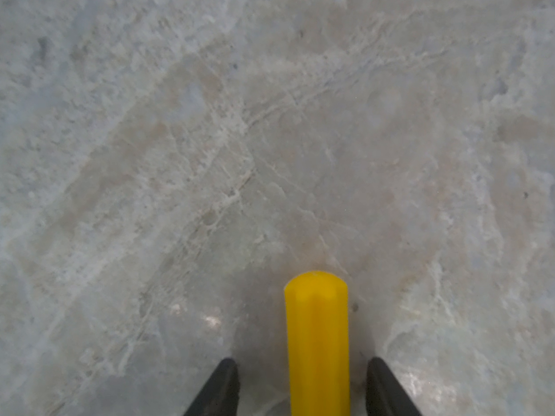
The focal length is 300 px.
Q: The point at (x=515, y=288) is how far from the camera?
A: about 0.088 m
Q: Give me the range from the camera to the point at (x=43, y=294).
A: about 0.104 m
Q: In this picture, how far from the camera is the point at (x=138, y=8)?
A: about 0.091 m
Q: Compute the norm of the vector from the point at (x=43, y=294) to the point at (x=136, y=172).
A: about 0.049 m
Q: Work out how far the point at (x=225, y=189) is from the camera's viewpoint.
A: about 0.094 m
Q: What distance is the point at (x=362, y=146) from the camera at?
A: about 0.088 m
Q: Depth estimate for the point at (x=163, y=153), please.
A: about 0.095 m
